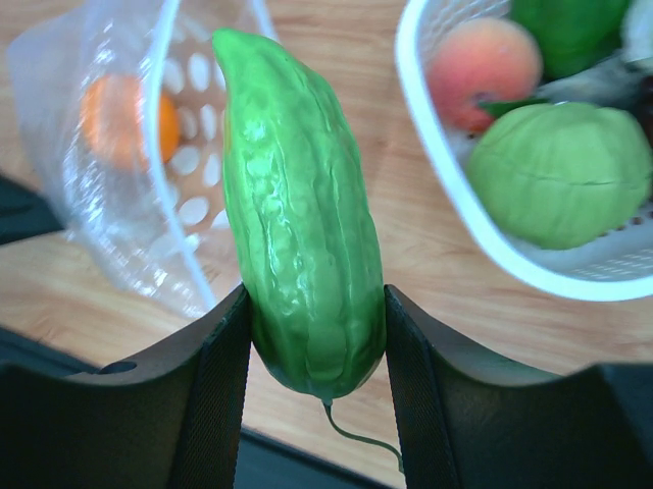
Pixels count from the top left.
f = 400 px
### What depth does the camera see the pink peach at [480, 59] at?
25.3 cm

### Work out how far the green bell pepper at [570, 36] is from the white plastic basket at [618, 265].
14.9 cm

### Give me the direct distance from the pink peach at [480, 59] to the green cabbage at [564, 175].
9.7 cm

